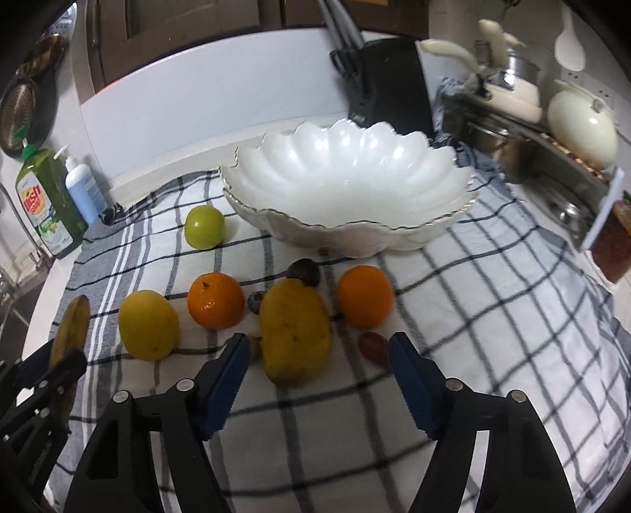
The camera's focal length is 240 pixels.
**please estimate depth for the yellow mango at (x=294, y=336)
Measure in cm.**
14.7

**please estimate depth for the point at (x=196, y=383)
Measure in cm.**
7.1

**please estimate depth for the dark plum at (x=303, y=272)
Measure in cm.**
19.9

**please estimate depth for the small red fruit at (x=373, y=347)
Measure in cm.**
15.9

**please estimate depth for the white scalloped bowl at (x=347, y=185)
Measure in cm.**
31.9

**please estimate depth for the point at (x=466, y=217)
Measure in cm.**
27.5

